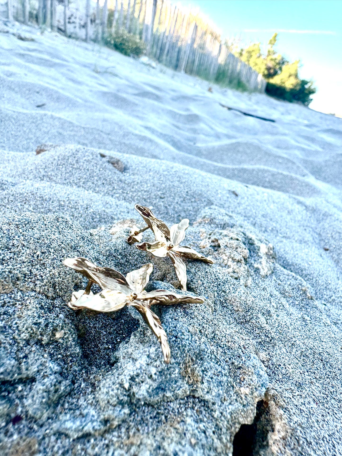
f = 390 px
1. Report the longest visible dimension of the small twig on sand at (246,113).
Somewhere around 1.5 feet.
